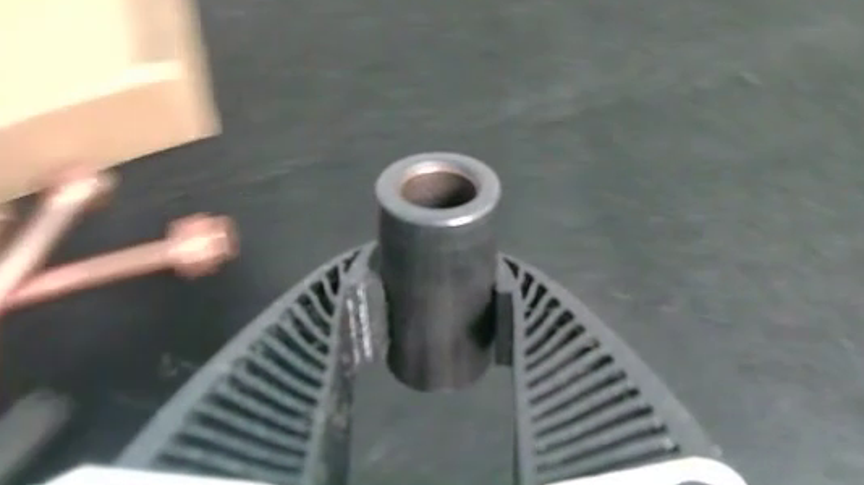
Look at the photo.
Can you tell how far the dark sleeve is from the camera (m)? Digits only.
0.114
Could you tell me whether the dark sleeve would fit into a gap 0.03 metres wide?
yes
